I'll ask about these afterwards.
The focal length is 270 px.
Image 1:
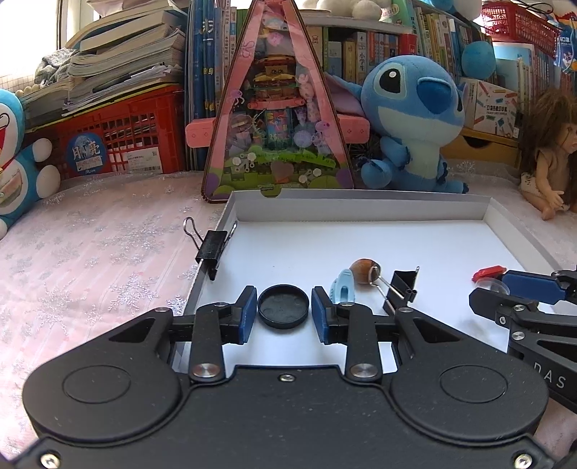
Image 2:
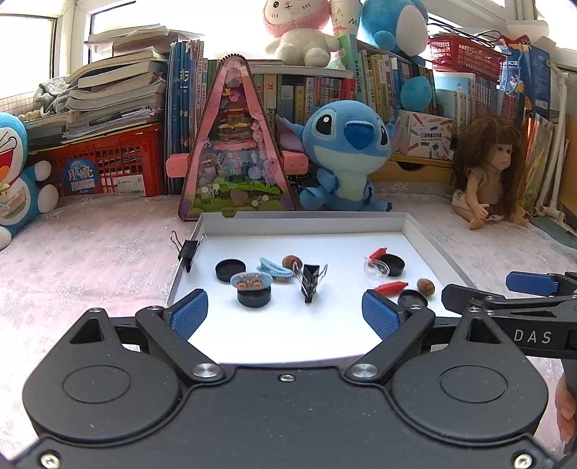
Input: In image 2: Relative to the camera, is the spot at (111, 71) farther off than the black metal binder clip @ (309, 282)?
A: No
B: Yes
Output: B
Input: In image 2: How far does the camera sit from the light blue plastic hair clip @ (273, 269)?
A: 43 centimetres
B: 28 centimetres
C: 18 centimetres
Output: B
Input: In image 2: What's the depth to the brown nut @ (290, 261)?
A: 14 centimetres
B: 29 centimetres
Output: B
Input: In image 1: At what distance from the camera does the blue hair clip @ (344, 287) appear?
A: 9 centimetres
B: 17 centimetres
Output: B
